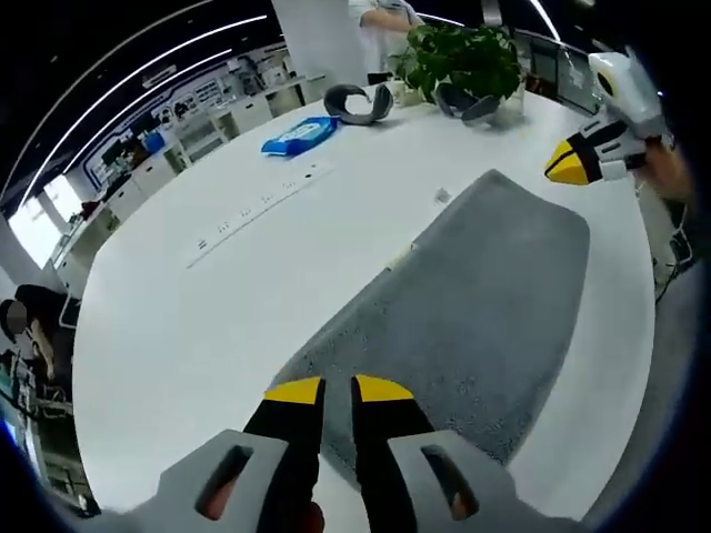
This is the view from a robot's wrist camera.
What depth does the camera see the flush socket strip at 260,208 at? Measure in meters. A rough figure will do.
0.33 m.
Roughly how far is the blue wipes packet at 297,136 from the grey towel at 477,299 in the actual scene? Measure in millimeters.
473 mm.
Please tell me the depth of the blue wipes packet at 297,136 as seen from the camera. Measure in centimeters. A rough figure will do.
45 cm.
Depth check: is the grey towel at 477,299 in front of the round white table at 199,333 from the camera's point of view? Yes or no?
Yes.
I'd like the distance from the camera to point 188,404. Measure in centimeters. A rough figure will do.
16 cm.
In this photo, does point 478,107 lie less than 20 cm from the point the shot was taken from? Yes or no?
No.
